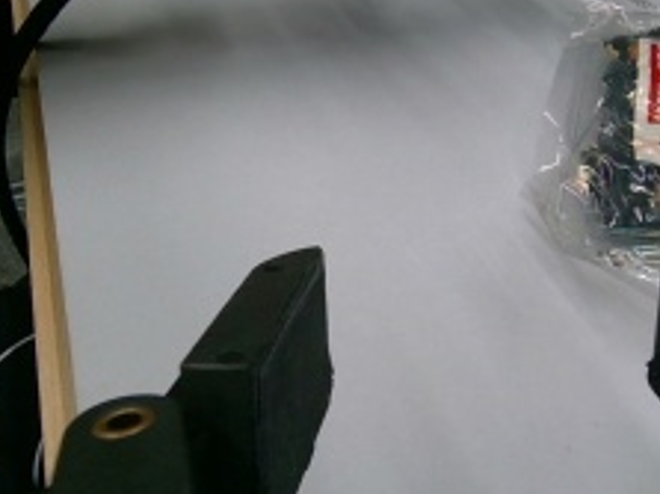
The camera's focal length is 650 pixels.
Any idea how far point [356, 397] is from point [208, 436] in centimetres? Answer: 15.1cm
how far apart point [522, 244] and point [501, 279]
Report lengths in centimetres. Answer: 2.2cm
Determine whether point [134, 380] is positioned at a distance of less than 10cm from the camera. Answer: No
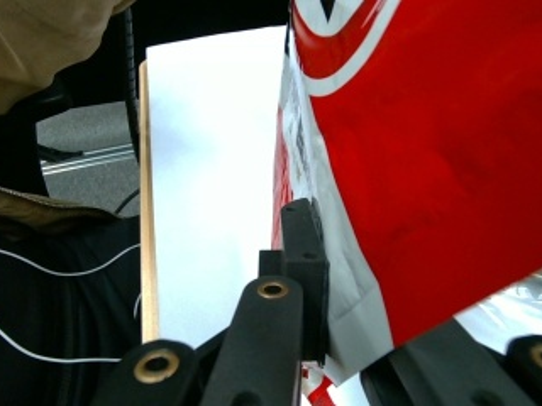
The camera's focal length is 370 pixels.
Any idea how far point [180, 273] is from point [148, 246] in centimetres? Answer: 4.7cm
how far apart point [31, 234] and point [44, 296]
Report lengths in centimetres. Answer: 9.9cm
Determine whether point [180, 273] is positioned at a distance of less than 60cm from the camera. Answer: Yes
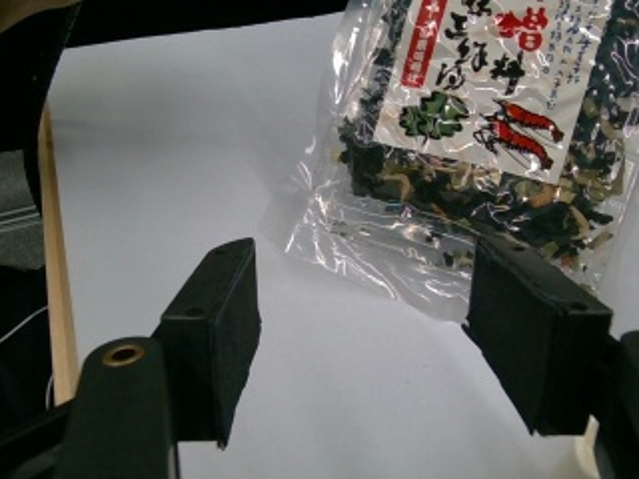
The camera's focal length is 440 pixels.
Any idea how far point [202, 378] is from point [486, 372] in centimetres? Answer: 17.8cm
how far apart point [628, 454] and point [556, 322]
Report lengths in centimetres. Answer: 2.1cm
Determine whether point [398, 392] is positioned at a distance of less than 30cm from the camera. Answer: Yes
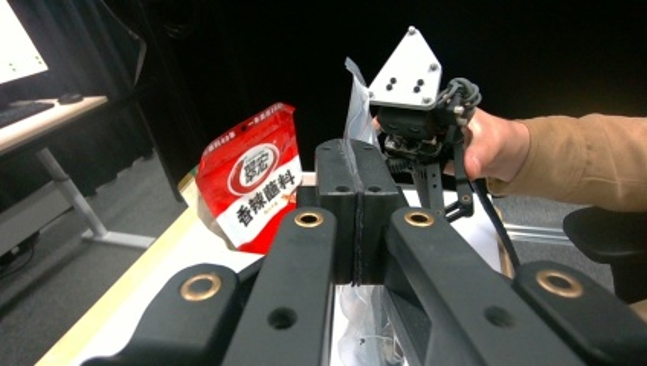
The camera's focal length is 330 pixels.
Any idea how far point [635, 133] is from point [543, 252] in centimetres? Answer: 111.8cm
how far apart point [173, 203] and point [397, 290]
Report lengths in centimetres. Answer: 211.0cm
Determine whether point [167, 57] is positioned at a distance of less than 300cm from the camera. Answer: Yes
